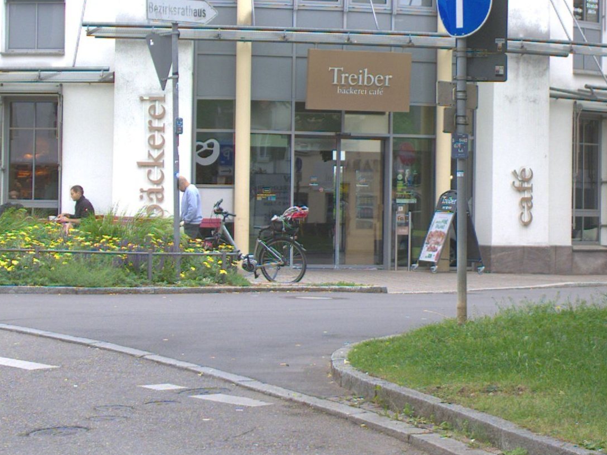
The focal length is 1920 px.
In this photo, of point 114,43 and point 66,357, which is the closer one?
point 66,357

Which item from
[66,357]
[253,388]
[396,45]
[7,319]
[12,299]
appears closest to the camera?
[253,388]

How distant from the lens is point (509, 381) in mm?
11535

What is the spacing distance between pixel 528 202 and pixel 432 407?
77.0ft

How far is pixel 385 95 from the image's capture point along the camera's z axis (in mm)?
32399

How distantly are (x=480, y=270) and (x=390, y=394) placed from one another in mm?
22576

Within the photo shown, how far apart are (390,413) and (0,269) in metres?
12.4

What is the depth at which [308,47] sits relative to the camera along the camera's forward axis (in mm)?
32629

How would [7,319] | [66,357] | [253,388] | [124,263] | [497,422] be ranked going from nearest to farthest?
[497,422] → [253,388] → [66,357] → [7,319] → [124,263]

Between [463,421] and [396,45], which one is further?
[396,45]

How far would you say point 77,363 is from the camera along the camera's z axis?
47.7ft

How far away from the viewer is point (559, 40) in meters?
34.2

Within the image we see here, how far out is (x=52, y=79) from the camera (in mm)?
31037

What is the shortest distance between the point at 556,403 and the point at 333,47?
874 inches

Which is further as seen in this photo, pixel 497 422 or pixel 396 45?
pixel 396 45

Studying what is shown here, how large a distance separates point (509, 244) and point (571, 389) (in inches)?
892

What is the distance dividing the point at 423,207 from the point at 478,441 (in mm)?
23390

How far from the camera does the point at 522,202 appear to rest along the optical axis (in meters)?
33.7

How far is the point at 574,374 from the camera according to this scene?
37.7 feet

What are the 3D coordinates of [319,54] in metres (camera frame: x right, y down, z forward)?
(0.27, -2.94, 32.71)

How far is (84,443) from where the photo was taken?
34.1 feet

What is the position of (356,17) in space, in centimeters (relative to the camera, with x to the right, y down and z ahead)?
(91, -358, 3284)

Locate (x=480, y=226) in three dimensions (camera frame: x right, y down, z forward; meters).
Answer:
(3.02, -0.02, 32.92)
